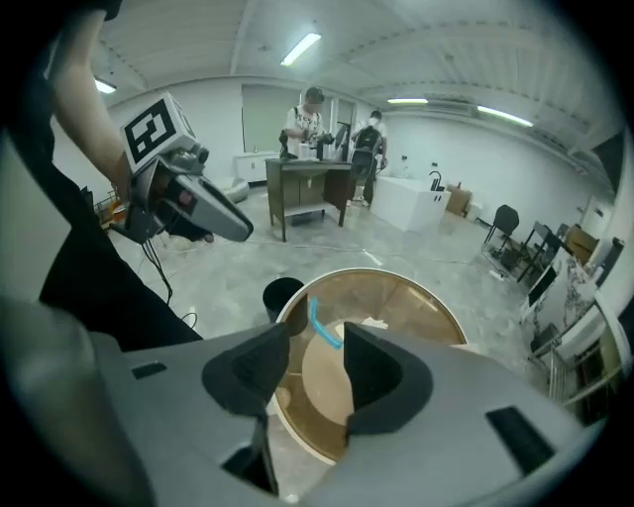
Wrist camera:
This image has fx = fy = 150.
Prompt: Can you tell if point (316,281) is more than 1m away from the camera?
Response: No

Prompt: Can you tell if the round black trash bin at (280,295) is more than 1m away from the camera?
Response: No

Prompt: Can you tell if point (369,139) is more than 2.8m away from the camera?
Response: No

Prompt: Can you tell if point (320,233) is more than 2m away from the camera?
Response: No

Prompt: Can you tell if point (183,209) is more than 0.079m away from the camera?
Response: Yes

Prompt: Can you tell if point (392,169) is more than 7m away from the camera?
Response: No

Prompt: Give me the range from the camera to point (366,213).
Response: About 2.15m

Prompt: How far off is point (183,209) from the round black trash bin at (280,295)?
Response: About 0.77m

